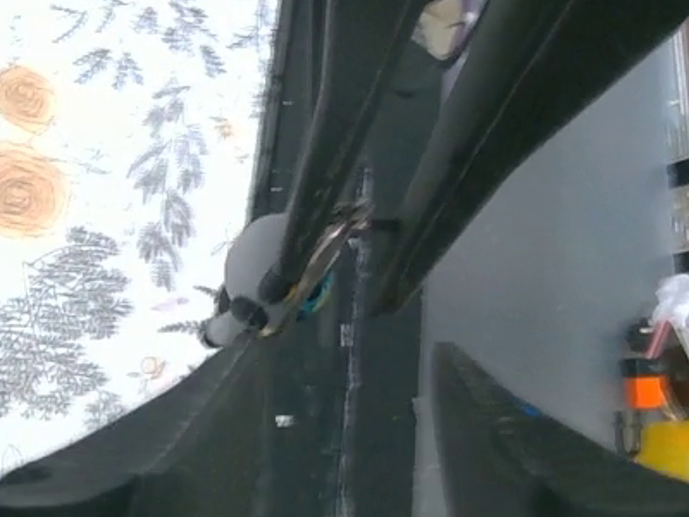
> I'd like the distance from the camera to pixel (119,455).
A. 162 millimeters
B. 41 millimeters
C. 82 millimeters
C
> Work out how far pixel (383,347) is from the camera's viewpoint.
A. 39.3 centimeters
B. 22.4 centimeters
A
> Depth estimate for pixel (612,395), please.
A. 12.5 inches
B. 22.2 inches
B
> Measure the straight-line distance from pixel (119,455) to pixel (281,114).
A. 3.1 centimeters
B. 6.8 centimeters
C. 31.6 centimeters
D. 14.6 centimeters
C
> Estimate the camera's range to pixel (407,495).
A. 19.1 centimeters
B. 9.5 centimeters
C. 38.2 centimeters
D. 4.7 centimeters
C
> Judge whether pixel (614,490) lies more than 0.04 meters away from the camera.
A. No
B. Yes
B
